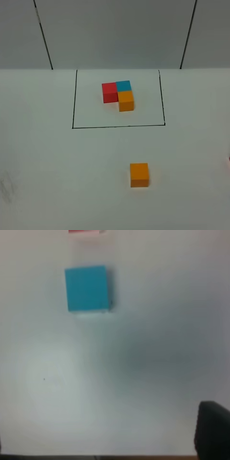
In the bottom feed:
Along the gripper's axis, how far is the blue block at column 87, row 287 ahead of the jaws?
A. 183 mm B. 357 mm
A

